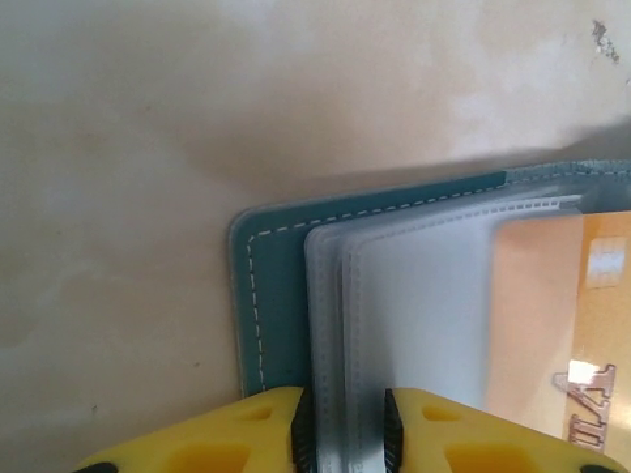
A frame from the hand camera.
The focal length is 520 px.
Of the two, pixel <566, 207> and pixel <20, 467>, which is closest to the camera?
Pixel <20, 467> is the nearer one.

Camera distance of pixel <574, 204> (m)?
0.101 m or so.

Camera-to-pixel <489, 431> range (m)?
0.072 m.

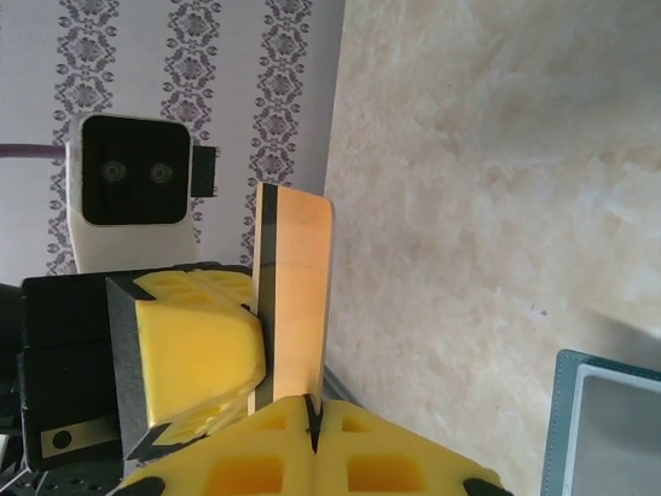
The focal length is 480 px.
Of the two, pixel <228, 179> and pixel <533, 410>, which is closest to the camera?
Pixel <533, 410> is the nearer one.

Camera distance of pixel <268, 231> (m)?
0.110 m or so.

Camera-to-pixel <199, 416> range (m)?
0.130 m.

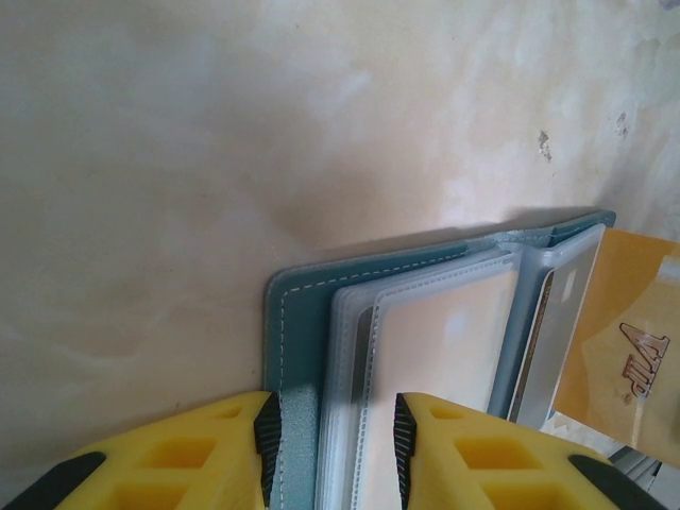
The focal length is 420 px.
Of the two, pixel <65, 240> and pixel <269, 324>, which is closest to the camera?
Pixel <65, 240> is the nearer one.

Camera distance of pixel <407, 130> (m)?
0.092 m or so.

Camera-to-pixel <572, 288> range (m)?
0.141 m.

